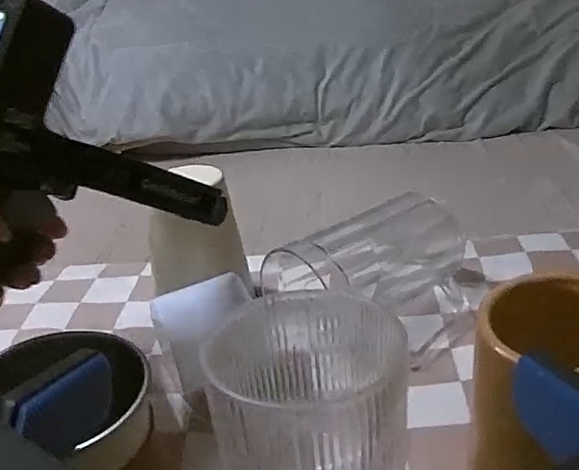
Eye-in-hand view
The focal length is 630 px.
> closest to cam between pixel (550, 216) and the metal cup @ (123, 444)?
I'd say the metal cup @ (123, 444).
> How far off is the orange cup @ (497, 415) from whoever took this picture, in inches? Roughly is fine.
Depth: 8 in.
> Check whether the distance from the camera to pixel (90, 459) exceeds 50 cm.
no
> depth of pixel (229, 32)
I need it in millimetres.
Its depth is about 1079 mm.
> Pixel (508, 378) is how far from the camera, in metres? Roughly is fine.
0.20 m.
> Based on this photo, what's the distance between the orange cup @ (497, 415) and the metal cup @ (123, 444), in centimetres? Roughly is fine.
About 13 cm apart.
